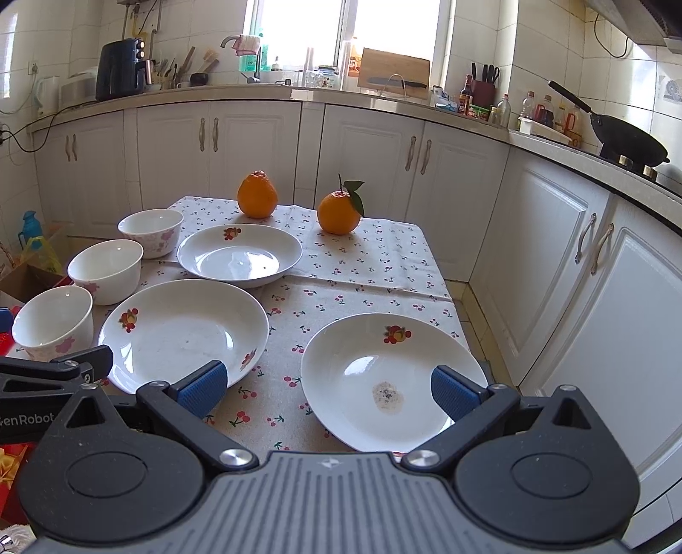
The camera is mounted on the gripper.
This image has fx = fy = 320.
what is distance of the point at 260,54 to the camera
47.4 inches
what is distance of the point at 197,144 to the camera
44.4 inches
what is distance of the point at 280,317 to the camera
14.8 inches
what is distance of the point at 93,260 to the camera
14.0 inches
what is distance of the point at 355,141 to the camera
43.5 inches
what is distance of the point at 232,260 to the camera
18.4 inches
